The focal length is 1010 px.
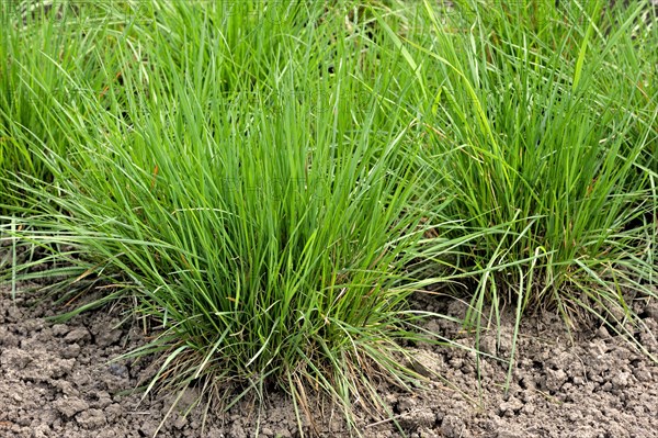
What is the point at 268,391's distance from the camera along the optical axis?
104 inches

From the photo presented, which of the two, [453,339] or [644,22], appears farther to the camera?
[644,22]

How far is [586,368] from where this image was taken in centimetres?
276

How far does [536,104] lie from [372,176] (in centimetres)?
58

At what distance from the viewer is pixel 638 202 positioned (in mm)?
3166

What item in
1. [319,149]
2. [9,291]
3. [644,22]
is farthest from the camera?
[644,22]

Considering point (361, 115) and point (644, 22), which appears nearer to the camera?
point (361, 115)

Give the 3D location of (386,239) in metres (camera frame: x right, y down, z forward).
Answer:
(0.15, 0.05, 2.63)

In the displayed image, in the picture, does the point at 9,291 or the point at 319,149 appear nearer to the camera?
the point at 319,149

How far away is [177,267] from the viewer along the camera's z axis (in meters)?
2.50

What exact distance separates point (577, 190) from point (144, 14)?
68.0 inches

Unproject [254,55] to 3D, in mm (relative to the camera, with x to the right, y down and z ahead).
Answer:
(-233, -514, 3180)

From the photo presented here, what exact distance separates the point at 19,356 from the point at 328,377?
2.77 feet

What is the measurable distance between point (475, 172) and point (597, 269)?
1.51 ft

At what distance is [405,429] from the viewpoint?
2598mm

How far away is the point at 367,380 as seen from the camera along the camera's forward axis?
2.71 meters

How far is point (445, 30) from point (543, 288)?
1019mm

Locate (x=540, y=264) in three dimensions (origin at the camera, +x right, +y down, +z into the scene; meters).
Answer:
(0.60, 0.13, 2.89)

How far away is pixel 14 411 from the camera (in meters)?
2.59

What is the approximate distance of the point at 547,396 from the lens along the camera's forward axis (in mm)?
2688

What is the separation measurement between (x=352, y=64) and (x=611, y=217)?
857mm

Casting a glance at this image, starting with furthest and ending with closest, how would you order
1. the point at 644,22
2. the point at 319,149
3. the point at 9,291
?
the point at 644,22
the point at 9,291
the point at 319,149

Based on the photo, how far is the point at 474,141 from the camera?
9.36 ft
